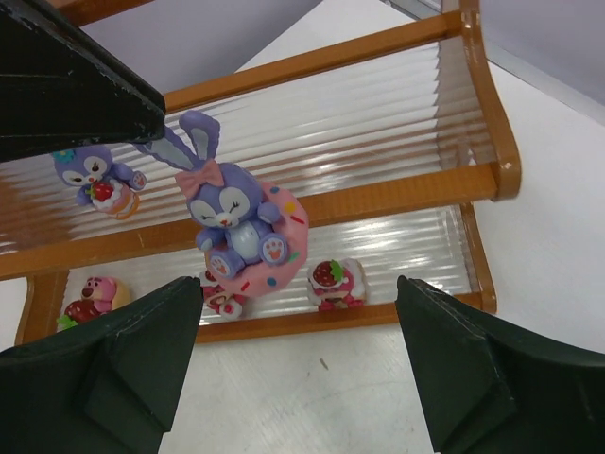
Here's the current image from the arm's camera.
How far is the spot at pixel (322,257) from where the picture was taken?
38.1 cm.

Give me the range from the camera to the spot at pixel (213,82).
30.3 cm.

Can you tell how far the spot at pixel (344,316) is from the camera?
33.5 cm.

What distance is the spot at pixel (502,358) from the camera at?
8.2 cm.

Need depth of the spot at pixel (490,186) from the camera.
20.6 cm.

